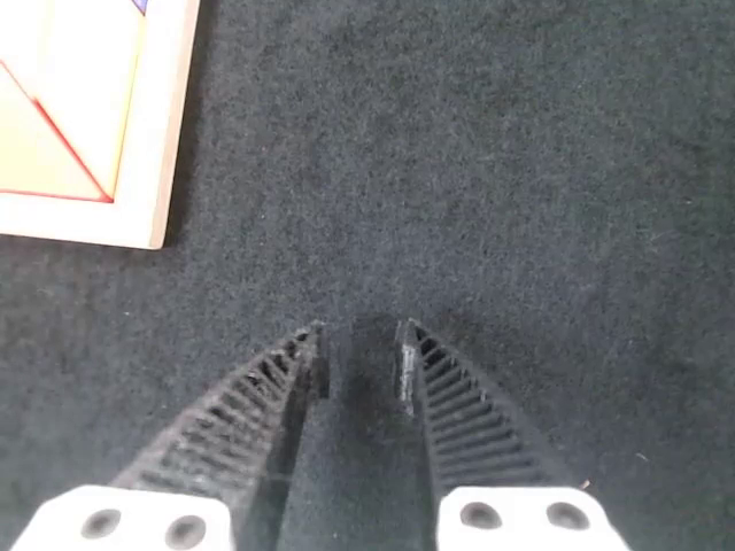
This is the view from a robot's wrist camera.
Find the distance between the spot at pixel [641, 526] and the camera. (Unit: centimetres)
12.6 cm.
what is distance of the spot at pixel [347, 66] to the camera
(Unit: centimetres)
13.8 cm.
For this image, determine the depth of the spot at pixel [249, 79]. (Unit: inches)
5.5 in.
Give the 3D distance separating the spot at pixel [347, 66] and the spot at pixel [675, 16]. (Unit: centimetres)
8.7 cm.
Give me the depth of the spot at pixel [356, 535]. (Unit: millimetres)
130 mm.
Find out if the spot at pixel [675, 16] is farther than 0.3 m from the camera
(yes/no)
No.
